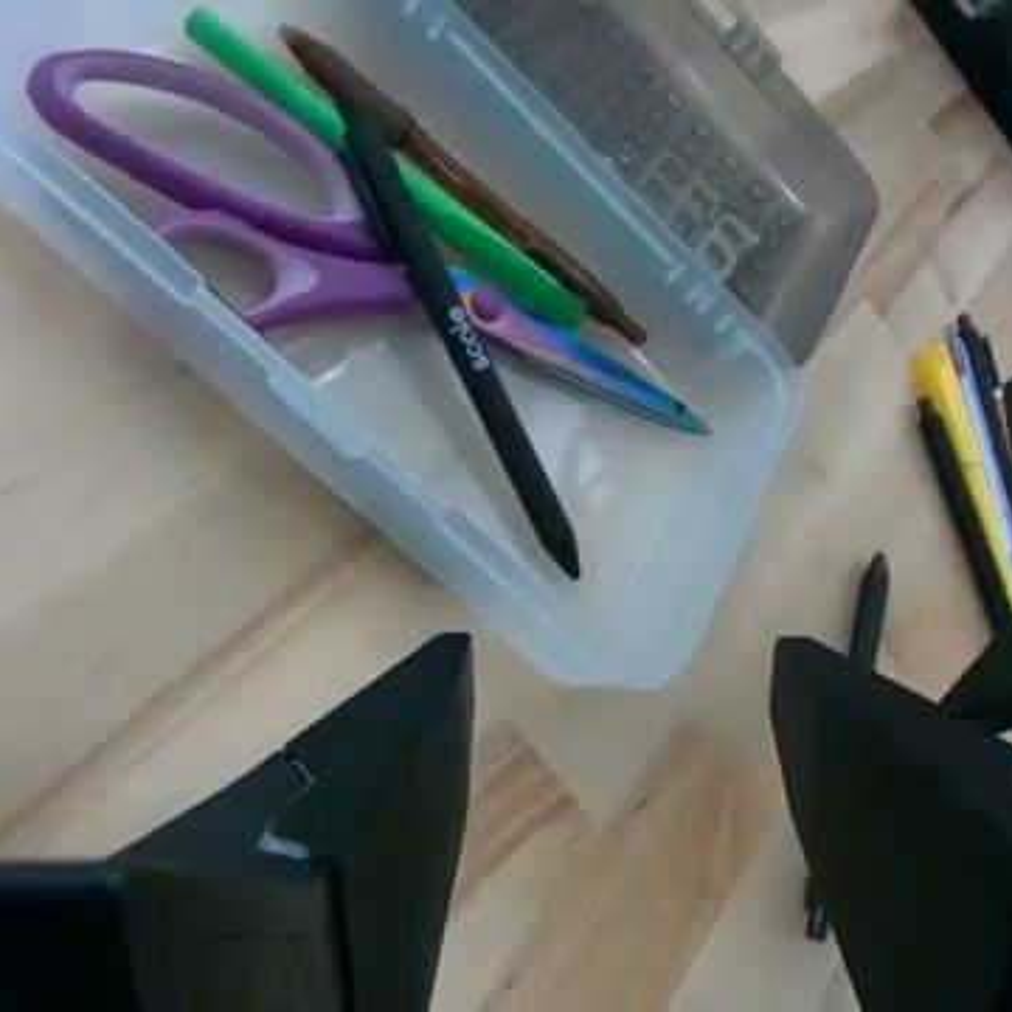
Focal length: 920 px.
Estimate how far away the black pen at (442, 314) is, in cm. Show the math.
Physical size ~ 15.4 cm
Endpoints: (337, 93), (565, 573)
Apparent size = sqrt((565 - 337)**2 + (573 - 93)**2) = 531 px
Distance = focal length * physical size / apparent size = 920 * 15.4 / 531 = 26.7 cm
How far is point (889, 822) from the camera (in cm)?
7.8
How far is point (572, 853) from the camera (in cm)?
23.3
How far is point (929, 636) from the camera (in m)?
0.35
